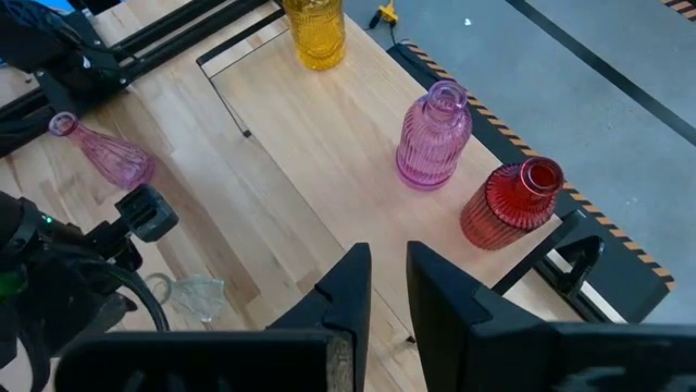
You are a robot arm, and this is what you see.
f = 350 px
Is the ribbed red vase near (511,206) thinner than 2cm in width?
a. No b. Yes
a.
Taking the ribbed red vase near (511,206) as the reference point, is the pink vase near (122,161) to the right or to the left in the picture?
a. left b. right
a.
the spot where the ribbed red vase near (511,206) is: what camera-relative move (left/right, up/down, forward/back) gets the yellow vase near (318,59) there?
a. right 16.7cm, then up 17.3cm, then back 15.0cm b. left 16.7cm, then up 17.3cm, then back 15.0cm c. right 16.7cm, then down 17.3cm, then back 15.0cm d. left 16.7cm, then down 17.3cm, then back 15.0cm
c.
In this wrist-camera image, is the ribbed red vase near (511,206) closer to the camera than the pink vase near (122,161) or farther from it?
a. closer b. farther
a.
